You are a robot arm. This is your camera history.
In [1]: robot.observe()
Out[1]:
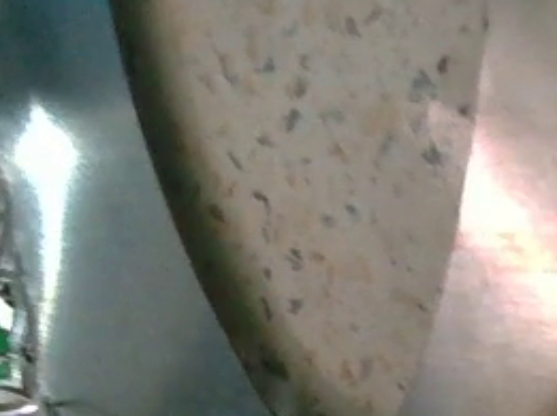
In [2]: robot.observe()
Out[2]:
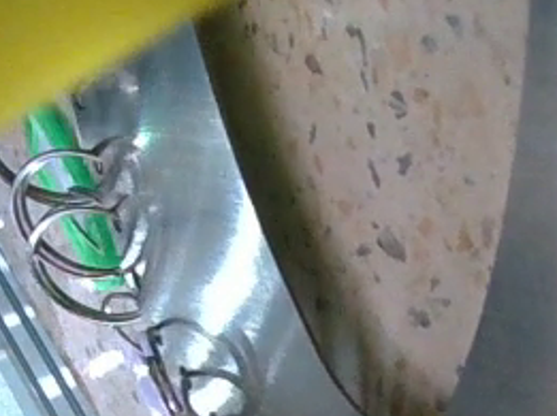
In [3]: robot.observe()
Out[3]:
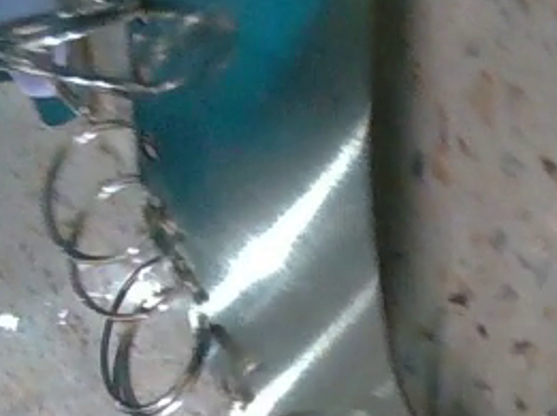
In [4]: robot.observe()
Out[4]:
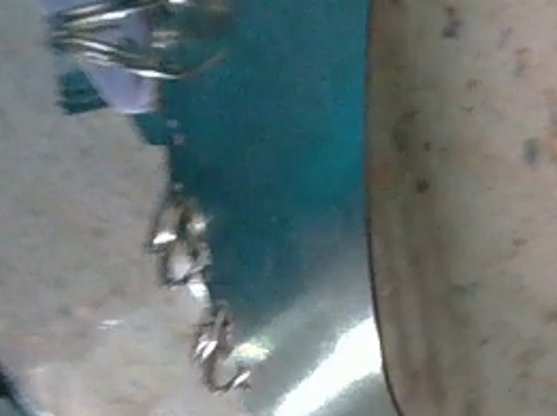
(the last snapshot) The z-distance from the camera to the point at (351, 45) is 10.0cm.
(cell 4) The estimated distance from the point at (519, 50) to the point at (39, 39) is 12.5cm.
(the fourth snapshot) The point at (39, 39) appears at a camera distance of 18.8cm.
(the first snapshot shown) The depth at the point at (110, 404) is 13.2cm.
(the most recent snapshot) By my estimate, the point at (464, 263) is 10.5cm from the camera.
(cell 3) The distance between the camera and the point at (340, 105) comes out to 9.9cm.
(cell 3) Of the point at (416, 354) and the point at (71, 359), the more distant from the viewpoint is the point at (71, 359).
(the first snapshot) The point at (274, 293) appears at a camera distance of 10.3cm.
